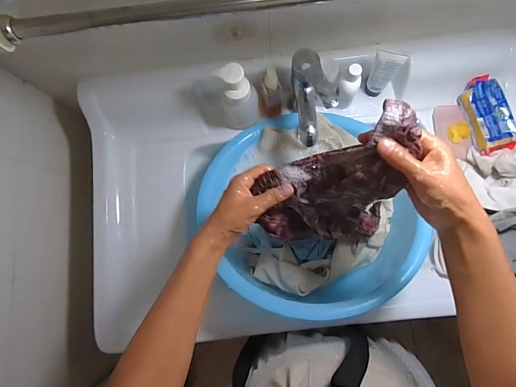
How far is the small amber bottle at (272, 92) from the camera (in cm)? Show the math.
Edges: (268, 67), (274, 116)
True span: about 8.9 cm
Apparent span = sqrt((274 - 268)^2 + (116 - 67)^2) = 49 px
Focal length: about 320 px
Distance from the camera = focal length * true span / apparent span = 320 * 8.9 / 49 = 58.1 cm
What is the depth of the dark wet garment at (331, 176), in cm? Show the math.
Edges: (255, 223), (420, 125)
True span: about 26.0 cm
Apparent span = sqrt((420 - 255)^2 + (223 - 125)^2) = 192 px
Distance from the camera = focal length * true span / apparent span = 320 * 26.0 / 192 = 43.3 cm
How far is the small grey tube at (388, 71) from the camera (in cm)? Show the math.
Edges: (391, 51), (376, 96)
True span: about 8.7 cm
Apparent span = sqrt((391 - 376)^2 + (96 - 51)^2) = 47 px
Distance from the camera = focal length * true span / apparent span = 320 * 8.7 / 47 = 59.2 cm
